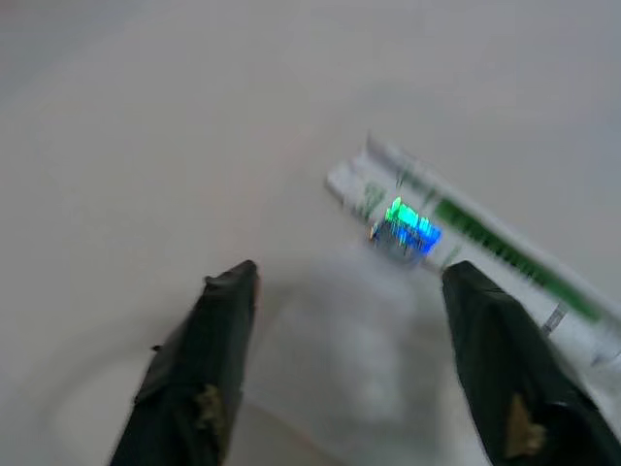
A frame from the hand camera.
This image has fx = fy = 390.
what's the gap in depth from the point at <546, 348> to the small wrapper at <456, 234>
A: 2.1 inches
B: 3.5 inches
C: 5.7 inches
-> B
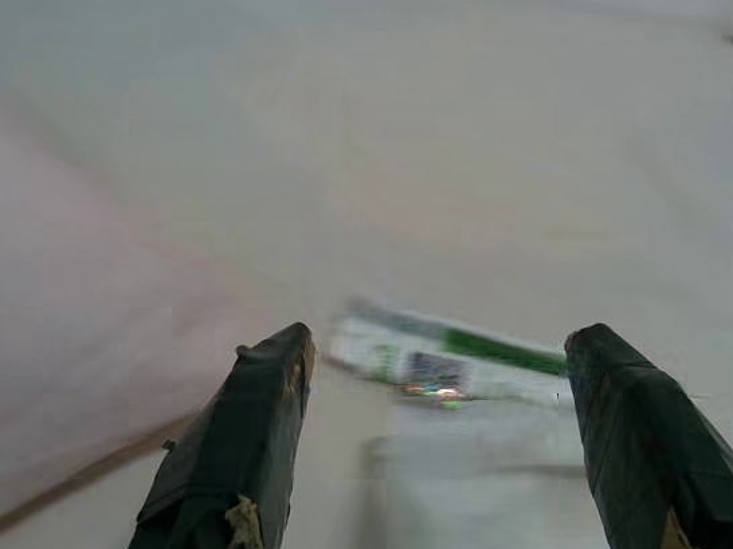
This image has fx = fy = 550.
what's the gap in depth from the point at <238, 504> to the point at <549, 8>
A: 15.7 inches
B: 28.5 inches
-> B
